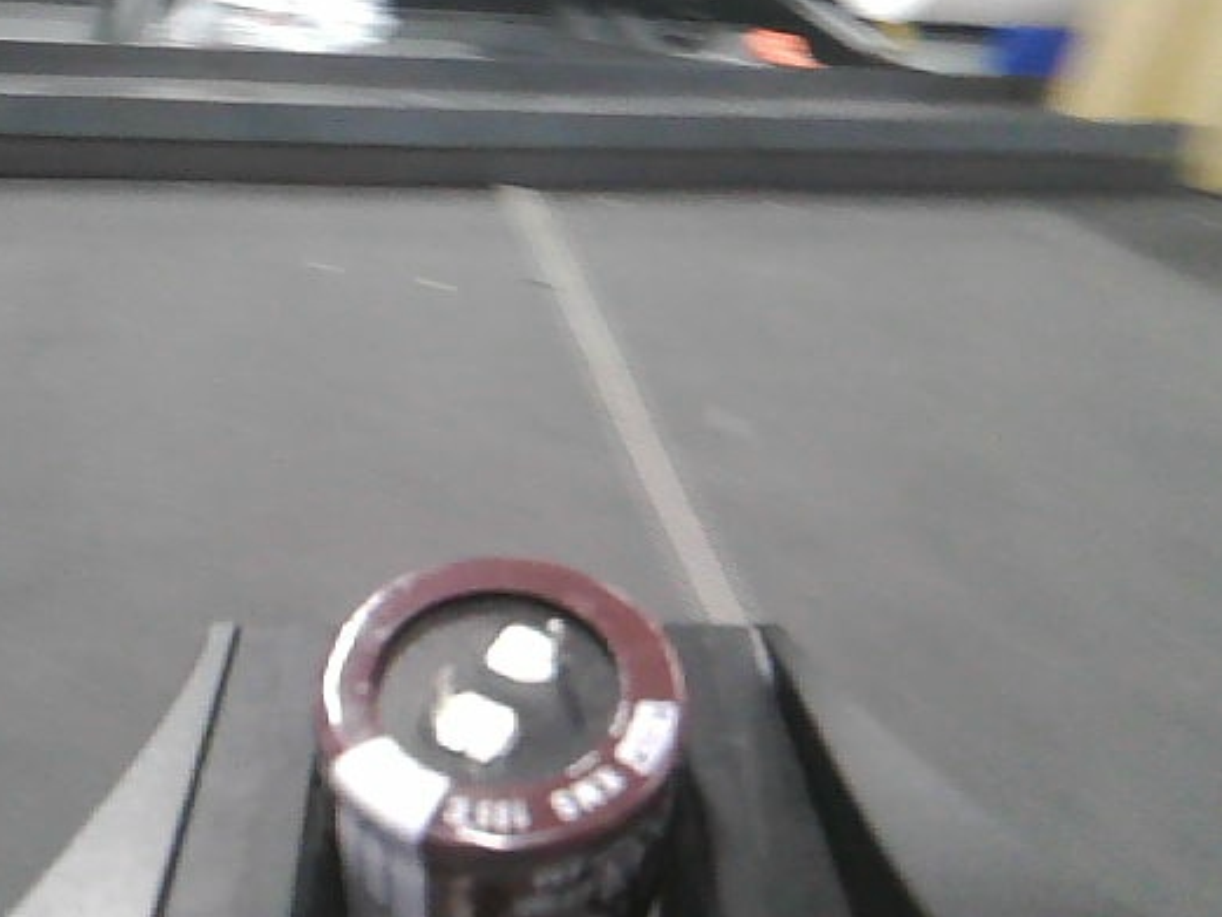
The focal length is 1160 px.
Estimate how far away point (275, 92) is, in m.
1.153
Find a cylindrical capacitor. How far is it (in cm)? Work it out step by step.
Position in the image: (503, 707)
Opposite edges: (327, 777), (671, 777)
Size in the image = 671 − 327 = 344 px
True size ≈ 2.7 cm
Depth = focal length × true size / size in the image = 1160 × 2.7 / 344 = 9.1 cm
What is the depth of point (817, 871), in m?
0.089
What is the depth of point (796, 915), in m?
0.085
